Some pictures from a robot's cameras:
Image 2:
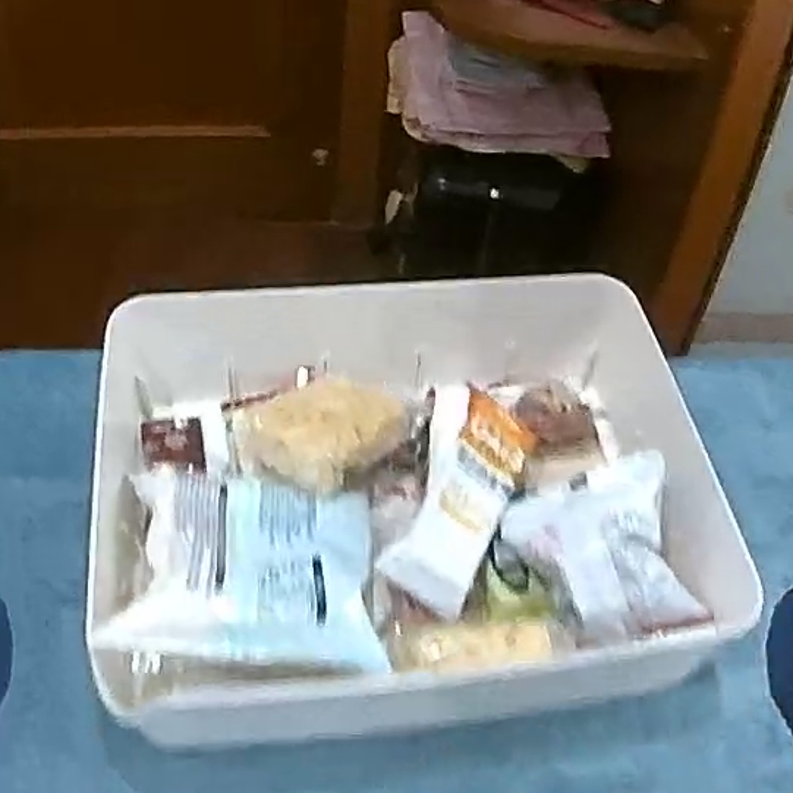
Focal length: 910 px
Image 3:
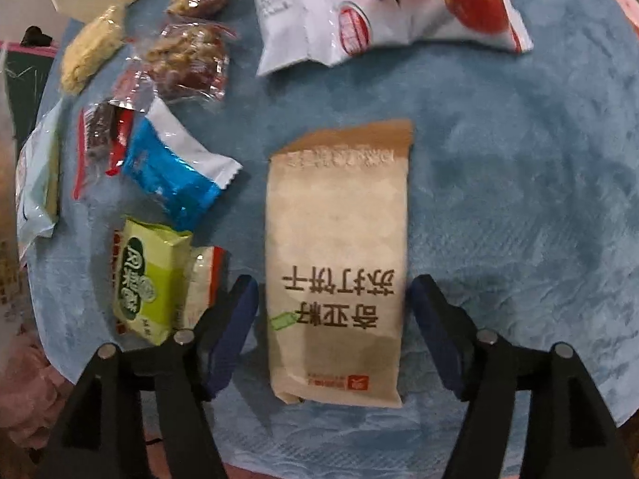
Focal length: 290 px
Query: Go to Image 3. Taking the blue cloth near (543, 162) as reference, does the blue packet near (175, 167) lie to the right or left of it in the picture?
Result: left
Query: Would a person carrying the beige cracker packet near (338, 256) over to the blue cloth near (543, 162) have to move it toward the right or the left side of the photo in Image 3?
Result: right
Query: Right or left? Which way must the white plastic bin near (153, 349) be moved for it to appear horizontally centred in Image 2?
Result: right
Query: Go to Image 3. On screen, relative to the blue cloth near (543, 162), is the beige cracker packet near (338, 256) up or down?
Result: down
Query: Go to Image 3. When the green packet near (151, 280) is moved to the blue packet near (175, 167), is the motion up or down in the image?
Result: up
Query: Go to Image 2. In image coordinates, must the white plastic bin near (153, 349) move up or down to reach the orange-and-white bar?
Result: down
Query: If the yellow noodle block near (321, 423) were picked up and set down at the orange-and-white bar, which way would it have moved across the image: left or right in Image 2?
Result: right
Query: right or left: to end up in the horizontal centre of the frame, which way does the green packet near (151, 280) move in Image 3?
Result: right
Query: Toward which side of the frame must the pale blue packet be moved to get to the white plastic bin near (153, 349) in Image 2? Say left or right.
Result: left
